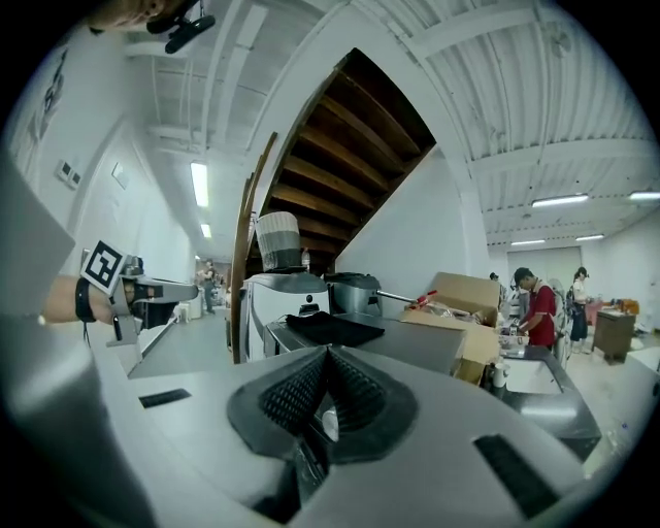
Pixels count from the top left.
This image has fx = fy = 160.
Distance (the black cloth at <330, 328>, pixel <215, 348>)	2.30 m
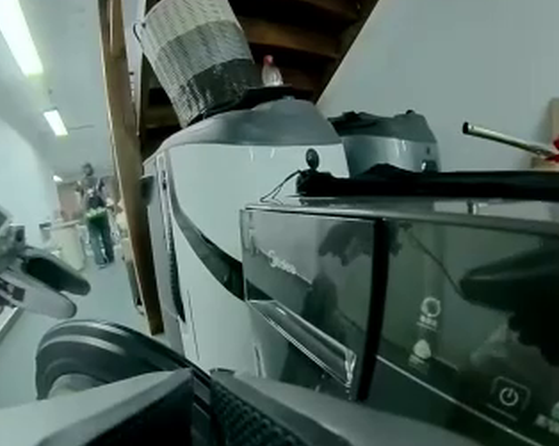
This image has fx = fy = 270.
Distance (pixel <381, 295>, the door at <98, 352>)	0.35 m
